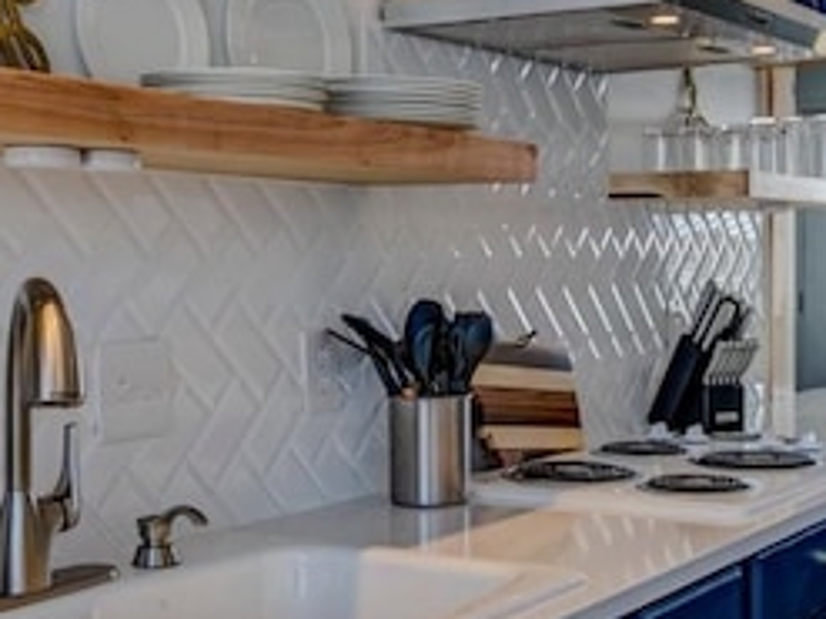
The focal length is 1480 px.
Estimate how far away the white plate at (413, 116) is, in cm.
191.6
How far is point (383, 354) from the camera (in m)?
2.287
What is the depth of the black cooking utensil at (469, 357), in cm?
233.2
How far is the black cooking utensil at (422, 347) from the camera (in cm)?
230.5
